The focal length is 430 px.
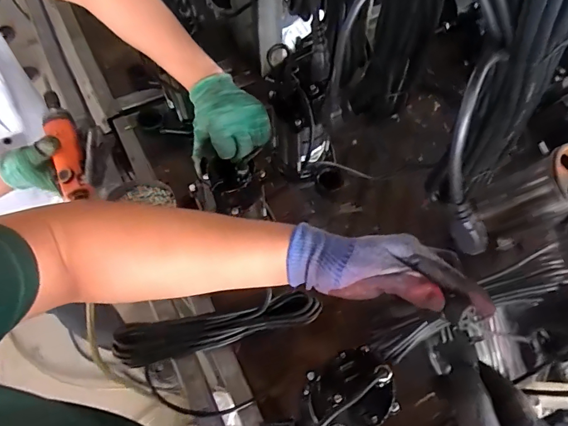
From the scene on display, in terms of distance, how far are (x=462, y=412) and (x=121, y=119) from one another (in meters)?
0.884

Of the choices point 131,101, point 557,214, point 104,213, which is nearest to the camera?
point 104,213

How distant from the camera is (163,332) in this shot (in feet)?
2.391

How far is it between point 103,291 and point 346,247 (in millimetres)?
235

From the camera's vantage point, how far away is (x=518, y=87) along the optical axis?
0.948ft

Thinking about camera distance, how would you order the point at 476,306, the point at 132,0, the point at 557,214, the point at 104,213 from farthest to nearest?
the point at 557,214, the point at 132,0, the point at 104,213, the point at 476,306

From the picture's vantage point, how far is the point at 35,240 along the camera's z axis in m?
0.390

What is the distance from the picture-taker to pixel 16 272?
34.0cm

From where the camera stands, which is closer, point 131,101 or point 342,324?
point 342,324

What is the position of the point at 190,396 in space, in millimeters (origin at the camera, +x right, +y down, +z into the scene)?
(-151, 299, 716)

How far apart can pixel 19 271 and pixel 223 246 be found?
0.163 m

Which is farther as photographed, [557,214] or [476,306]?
[557,214]

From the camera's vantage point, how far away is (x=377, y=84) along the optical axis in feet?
1.572

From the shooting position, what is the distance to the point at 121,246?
1.357 feet

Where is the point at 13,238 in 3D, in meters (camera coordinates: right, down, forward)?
(-0.208, 0.020, 0.348)

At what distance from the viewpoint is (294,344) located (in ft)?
2.575

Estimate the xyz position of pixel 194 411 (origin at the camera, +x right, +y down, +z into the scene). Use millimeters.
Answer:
(-142, 318, 705)

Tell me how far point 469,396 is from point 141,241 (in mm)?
313

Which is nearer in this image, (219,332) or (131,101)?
(219,332)

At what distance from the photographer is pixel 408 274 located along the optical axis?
376mm

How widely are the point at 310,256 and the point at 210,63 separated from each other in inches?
13.17

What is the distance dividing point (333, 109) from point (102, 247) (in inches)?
10.02

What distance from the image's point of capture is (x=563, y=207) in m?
0.668
